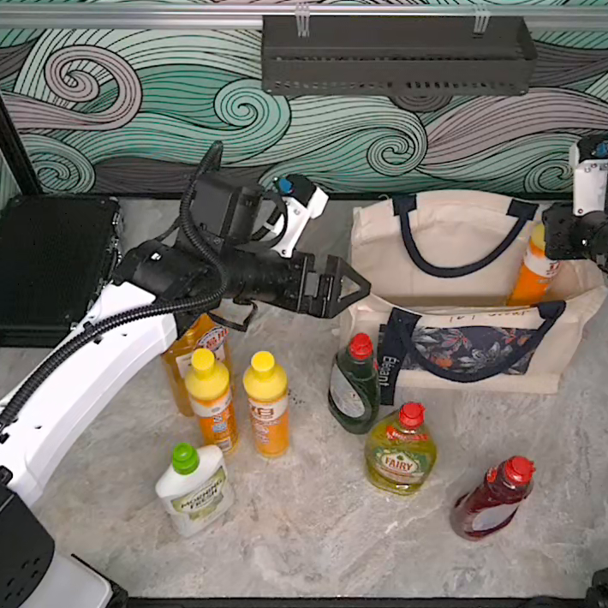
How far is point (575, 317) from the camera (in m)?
0.835
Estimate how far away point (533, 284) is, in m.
0.900
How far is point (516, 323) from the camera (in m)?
0.860
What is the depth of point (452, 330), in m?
0.867
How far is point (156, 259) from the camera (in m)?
0.554
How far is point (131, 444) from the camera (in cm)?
91.2
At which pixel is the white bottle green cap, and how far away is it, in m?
(196, 492), 0.747 m
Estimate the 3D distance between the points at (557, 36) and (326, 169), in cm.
47.0
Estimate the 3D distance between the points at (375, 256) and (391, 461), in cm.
30.2
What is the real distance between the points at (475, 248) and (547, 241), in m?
0.212
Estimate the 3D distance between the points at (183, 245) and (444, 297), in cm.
52.5
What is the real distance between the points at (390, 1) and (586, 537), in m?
0.820
